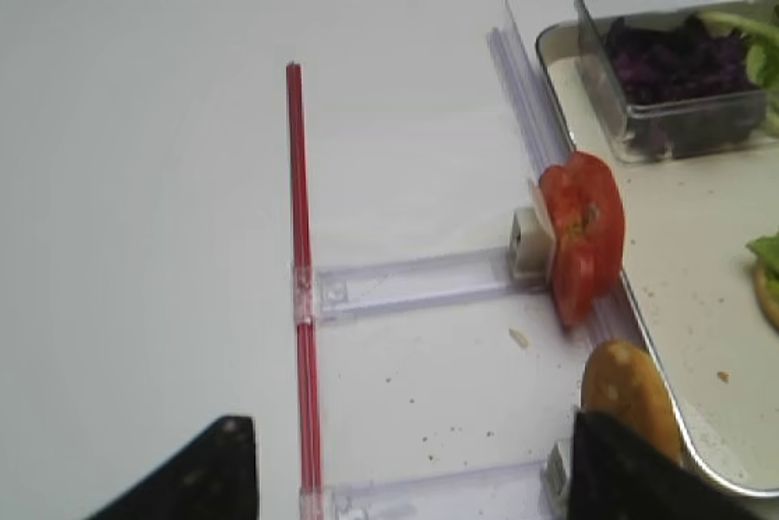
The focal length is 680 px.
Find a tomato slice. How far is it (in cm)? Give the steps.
Position in the image: (573, 278)
Edges: (573, 239), (573, 326)
Span in pixels = 326 − 239 = 87 px
Real span ≈ 4.6 cm
Distance from the camera = focal length × real span / span in pixels = 680 × 4.6 / 87 = 36.0 cm
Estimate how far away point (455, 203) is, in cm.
45.4
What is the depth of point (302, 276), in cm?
42.5
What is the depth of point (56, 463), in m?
0.364
